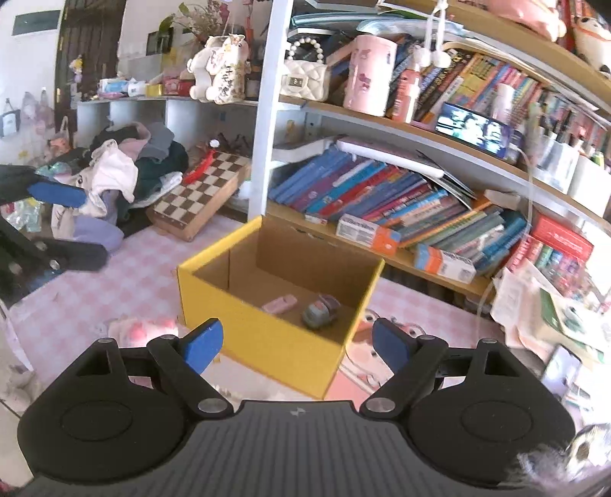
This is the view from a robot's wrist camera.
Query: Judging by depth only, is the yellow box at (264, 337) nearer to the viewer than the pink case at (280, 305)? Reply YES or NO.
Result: YES.
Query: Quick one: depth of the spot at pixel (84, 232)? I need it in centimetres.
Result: About 49.9 centimetres.
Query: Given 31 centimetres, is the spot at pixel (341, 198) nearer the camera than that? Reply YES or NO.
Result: NO.
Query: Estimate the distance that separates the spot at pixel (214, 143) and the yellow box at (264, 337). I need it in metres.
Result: About 0.550 metres.
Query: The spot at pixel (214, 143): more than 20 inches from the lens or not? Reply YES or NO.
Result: YES.
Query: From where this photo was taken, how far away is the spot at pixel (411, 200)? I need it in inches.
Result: About 23.8 inches.
